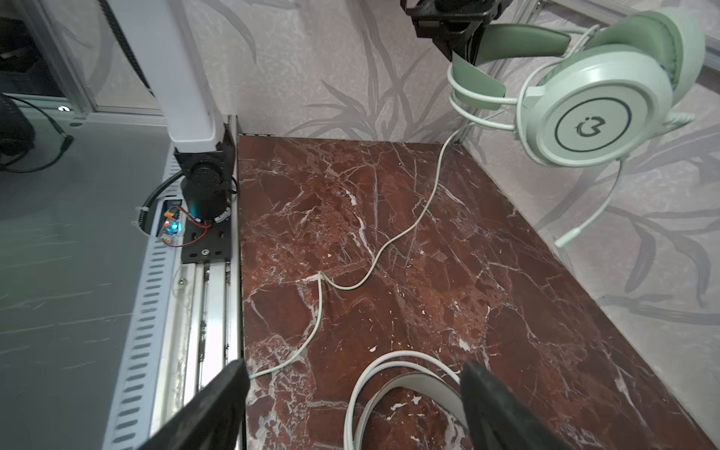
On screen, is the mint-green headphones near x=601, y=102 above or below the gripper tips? above
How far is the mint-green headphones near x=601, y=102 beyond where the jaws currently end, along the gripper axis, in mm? 182 millimetres
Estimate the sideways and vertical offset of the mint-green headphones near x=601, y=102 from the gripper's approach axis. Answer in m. right by 0.224 metres and up by 0.079 metres
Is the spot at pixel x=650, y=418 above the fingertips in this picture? no
